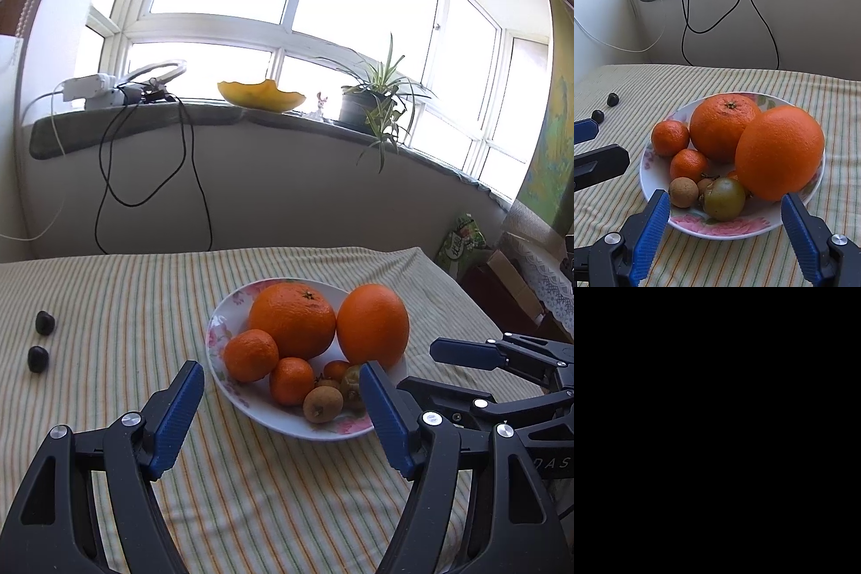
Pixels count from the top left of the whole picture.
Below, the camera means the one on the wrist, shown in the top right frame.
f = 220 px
Query: width of the greenish fruit at pixel (724, 199)? (Unit: cm) No need to be exact. Just the number.
Result: 3
Query: i need the depth for the greenish fruit at pixel (724, 199)
(Unit: cm) No need to be exact. Just the number.
Result: 16
